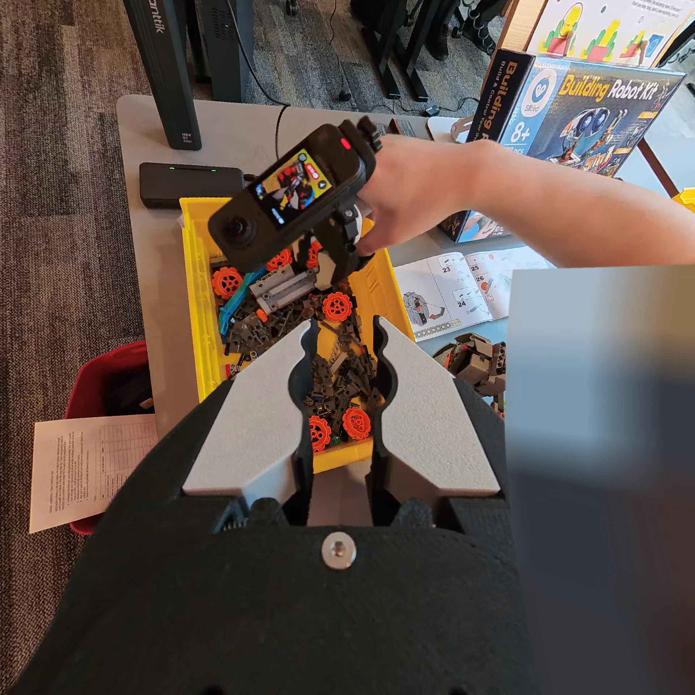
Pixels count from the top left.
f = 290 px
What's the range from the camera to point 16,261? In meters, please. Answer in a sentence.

In camera coordinates, point 16,261 has a depth of 0.957 m.

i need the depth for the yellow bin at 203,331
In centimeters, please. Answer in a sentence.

From the lens, the yellow bin at 203,331 is about 27.6 cm away.

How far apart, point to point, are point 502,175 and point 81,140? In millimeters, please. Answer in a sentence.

The real-world distance between point 502,175 and point 81,140 is approximately 1624 mm.

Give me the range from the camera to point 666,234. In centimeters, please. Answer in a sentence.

In this image, the depth of point 666,234 is roughly 24.1 cm.

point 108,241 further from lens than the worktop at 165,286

Yes

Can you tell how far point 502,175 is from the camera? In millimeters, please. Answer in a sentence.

Looking through the camera, point 502,175 is about 233 mm away.

